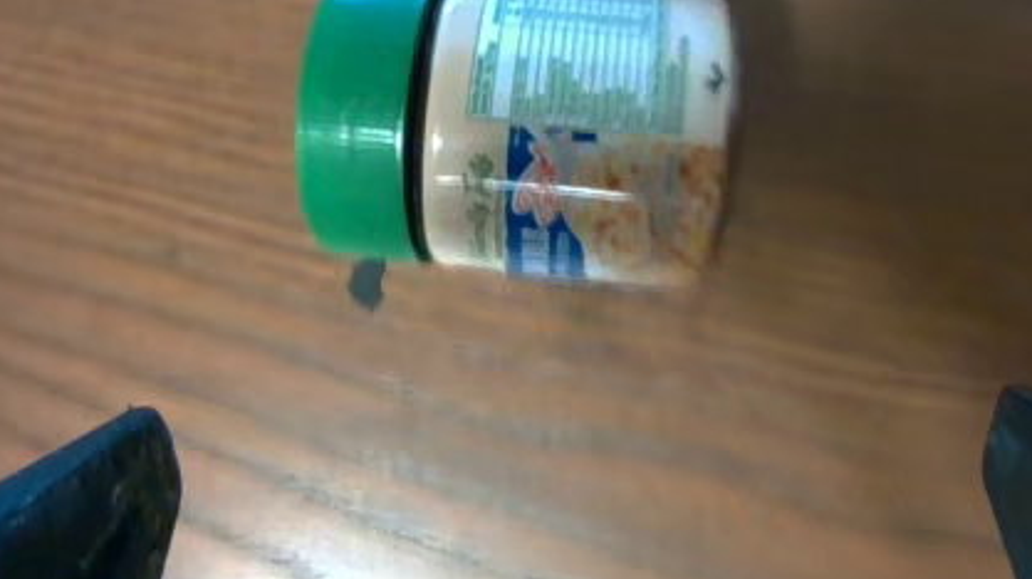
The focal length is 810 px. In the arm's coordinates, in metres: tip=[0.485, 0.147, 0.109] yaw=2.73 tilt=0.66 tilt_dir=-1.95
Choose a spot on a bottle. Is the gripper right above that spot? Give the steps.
Bottle: at (518, 95)
Where the gripper would land: (577, 416)
Offset right in the picture: about -0.010 m
Offset up in the picture: about 0.063 m
Picture right, in the arm's axes = (cos(yaw), sin(yaw)) = (cos(2.73), sin(2.73)) = (-0.916, 0.400)
Picture up, in the arm's axes = (-sin(yaw), cos(yaw)) = (-0.400, -0.916)
Move = offset right * picture right + offset up * picture up = -0.010 * (-0.916, 0.400) + 0.063 * (-0.400, -0.916) = (-0.016, -0.062) m
Target = tip + move = (0.485, 0.147) + (-0.016, -0.062) = (0.469, 0.085) m
Distance to move = sqrt((-0.016)^2 + (-0.062)^2) = 0.064 m
Lined up (within 0.02 m)? 0.064 >= 0.02, so no
